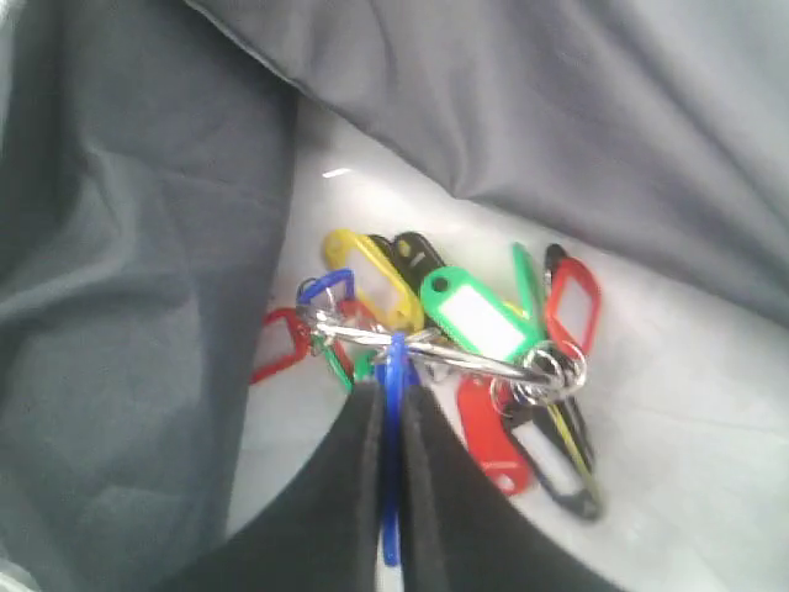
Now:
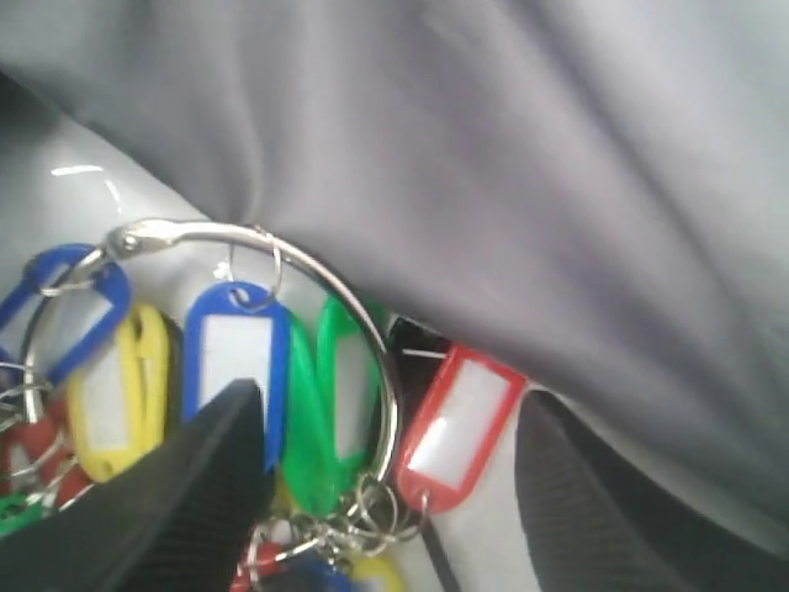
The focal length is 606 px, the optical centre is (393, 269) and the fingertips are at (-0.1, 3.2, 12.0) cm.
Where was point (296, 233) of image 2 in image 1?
[491, 192]
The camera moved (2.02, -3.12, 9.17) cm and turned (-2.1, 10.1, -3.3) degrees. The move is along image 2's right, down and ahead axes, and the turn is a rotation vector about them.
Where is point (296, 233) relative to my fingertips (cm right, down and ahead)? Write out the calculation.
Match in image 1: (491, 192)
Lens distortion: small
With the camera's turn undone = (491, 192) rotated by (2.1, -10.1, 3.3) degrees = (388, 173)
Parallax in x = 388 − 296 = 92 px
Pixels from centre = 388 − 393 = -5 px
Depth = (focal length × move right − pixels from centre × move ahead) ÷ parallax = (606 × 2.02 − (-5) × 9.17) ÷ 92 = (1224.12 − (-45.85)) ÷ 92 = 1269.97 ÷ 92 = 13.8 cm
Right of the camera = (x − centre x) × depth ÷ focal length = (296 − 393) × 13.8 ÷ 606 = -2.2 cm
Down from the camera = (y − centre y) × depth ÷ focal length = (233 − 269) × 13.8 ÷ 606 = -0.8 cm
Offset = (right, down, depth) − fingertips = (-2.2, -0.8, 13.8) − (-0.1, 3.2, 12.0) = (-2.1, -4.0, 1.8) cm
Between the fingers? no
